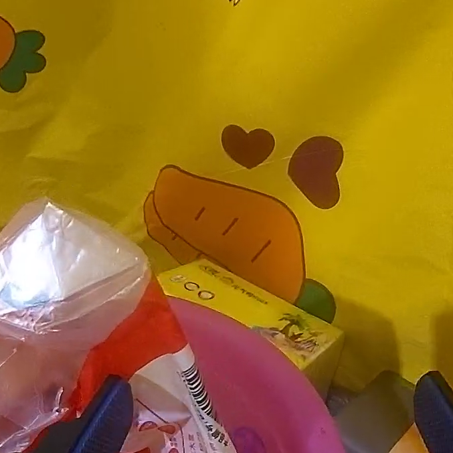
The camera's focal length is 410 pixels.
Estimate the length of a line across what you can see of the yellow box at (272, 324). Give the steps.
Actual size: about 15.3 cm
Endpoints: (182, 265), (337, 367)
Size in pixels = sqrt((337 - 182)^2 + (367 - 265)^2) = 186 px
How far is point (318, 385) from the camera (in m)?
0.30
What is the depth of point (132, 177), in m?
0.41
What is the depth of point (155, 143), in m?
0.35
